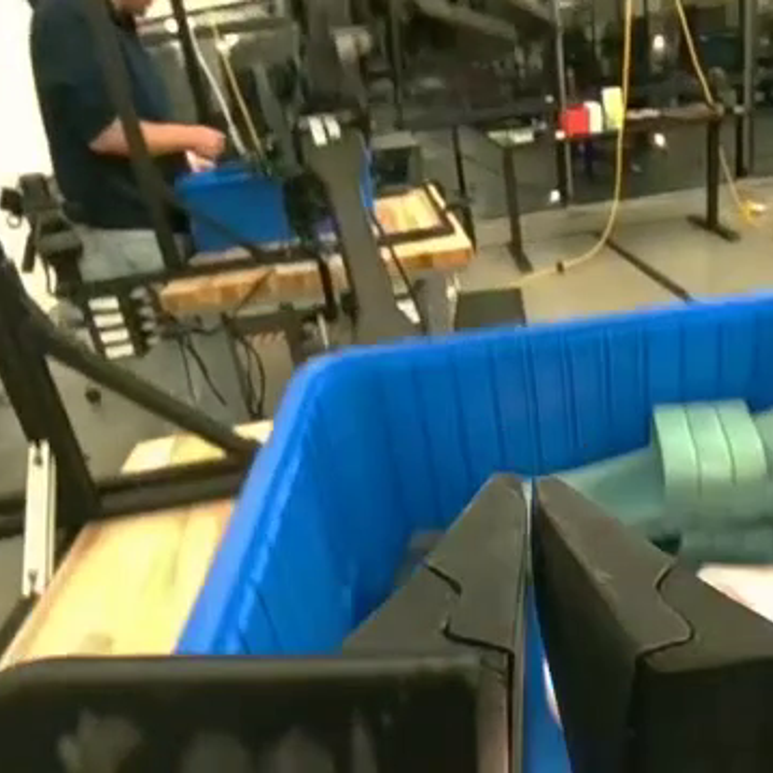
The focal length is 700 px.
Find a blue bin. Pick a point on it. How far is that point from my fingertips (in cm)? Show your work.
Where the fingertips would meet: pixel (544, 502), depth ≈ 10.9 cm
Blue bin: pixel (229, 194), depth ≈ 190.7 cm
Forward = object depth - fingertip depth = 190.7 - 10.9 = 179.8 cm
Right of the fingertips ≈ -68.3 cm
Down from the fingertips ≈ -53.1 cm
Distance = √(forward² + right² + down²) = √(179.8² + (-68.3)² + (-53.1)²) = 199.5 cm
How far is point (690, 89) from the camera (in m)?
4.62
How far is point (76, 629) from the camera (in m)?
0.61
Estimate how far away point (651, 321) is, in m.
0.59
